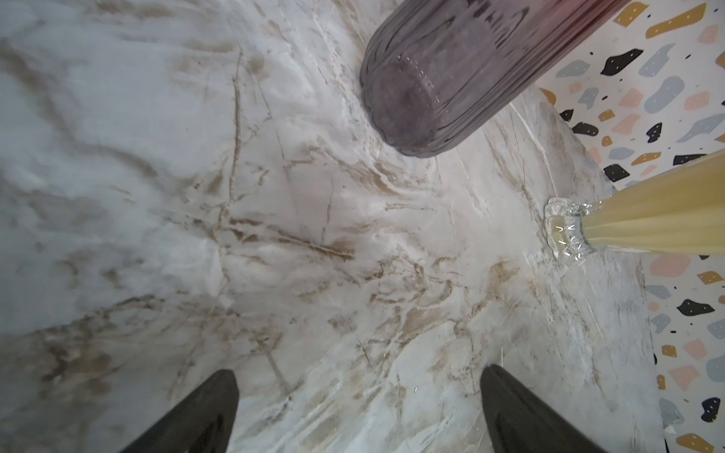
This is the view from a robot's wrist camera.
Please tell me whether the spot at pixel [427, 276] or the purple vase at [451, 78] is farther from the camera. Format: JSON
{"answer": "spot at pixel [427, 276]"}

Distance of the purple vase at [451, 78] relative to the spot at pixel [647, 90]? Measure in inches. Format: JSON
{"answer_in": 19.2}

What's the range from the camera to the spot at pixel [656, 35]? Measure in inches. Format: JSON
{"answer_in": 13.5}

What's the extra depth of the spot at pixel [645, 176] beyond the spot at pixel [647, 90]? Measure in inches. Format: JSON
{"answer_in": 5.5}

